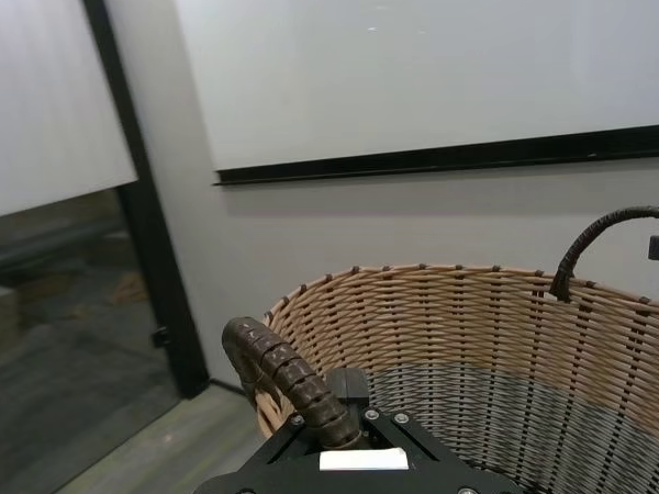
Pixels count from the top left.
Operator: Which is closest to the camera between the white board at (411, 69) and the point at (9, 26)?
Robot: the white board at (411, 69)
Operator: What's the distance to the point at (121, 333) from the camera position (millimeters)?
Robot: 1687 mm
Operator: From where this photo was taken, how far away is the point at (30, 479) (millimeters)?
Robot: 1493 mm
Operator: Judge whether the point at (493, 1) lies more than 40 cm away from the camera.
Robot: yes
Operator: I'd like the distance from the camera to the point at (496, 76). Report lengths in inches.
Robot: 38.8 in
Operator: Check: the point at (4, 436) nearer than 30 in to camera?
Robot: no
